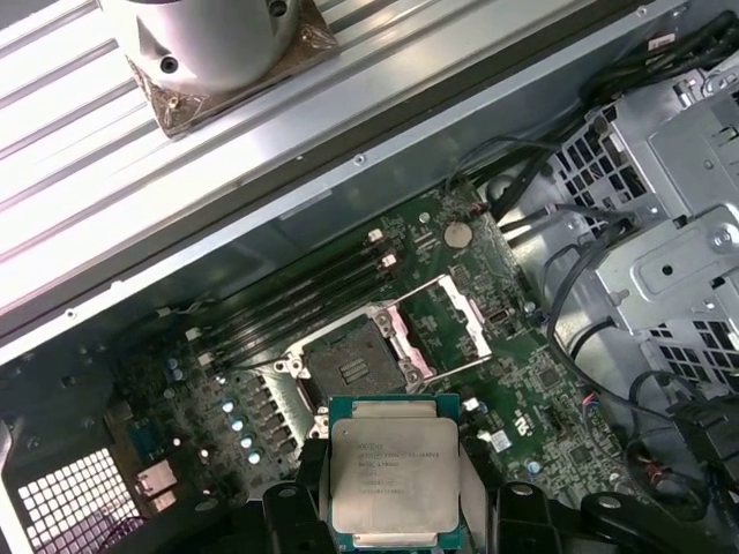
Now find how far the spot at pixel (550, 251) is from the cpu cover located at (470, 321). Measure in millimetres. roughly 110 millimetres
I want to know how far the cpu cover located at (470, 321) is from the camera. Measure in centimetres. roughly 28.8 centimetres
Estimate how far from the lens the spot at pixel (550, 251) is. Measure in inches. roughly 13.8 inches
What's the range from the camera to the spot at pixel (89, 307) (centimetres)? roughly 19.2 centimetres
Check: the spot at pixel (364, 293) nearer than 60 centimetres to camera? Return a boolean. true
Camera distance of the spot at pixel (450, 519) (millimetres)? roughly 151 millimetres
